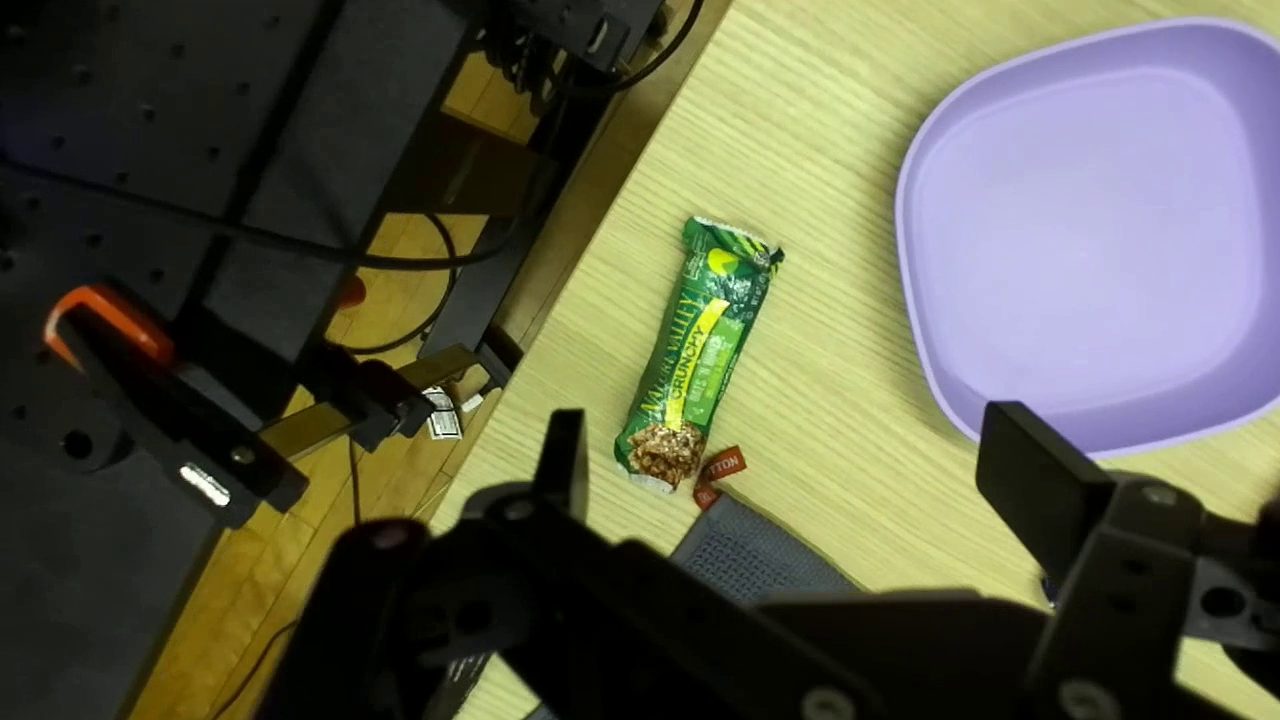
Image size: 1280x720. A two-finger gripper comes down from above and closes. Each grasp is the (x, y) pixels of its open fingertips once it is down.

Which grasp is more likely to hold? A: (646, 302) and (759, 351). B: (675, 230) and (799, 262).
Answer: A

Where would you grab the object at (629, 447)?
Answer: [[634, 335], [749, 381]]

